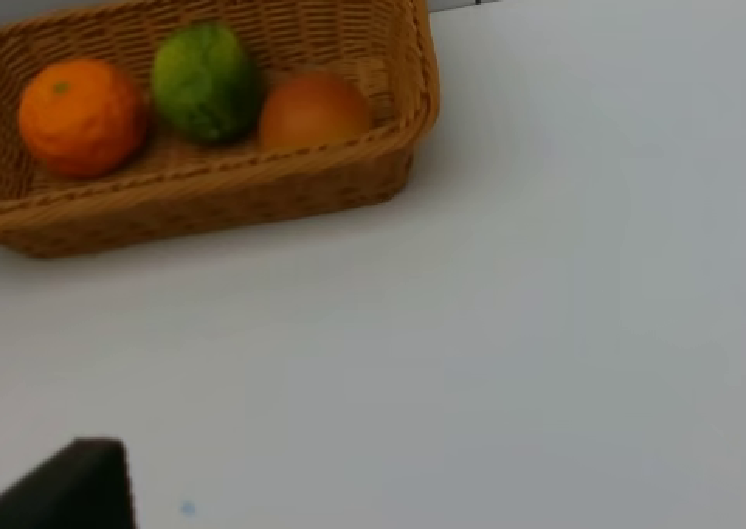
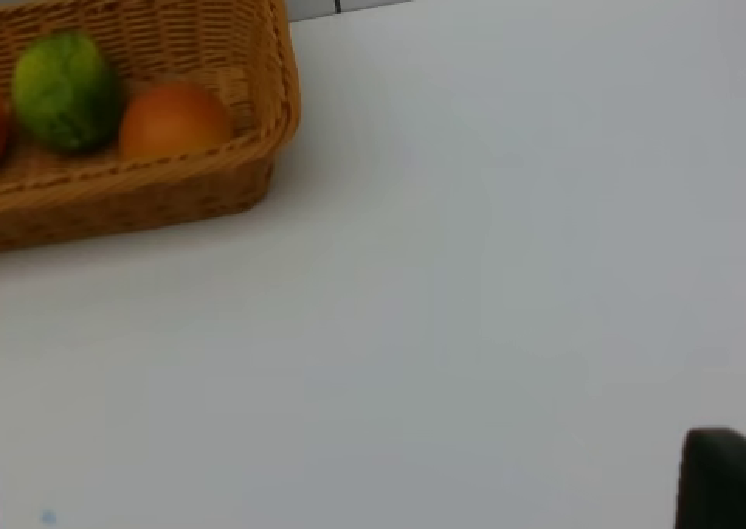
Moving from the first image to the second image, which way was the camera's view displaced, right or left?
right
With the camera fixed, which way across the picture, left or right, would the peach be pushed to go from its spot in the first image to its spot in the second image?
left
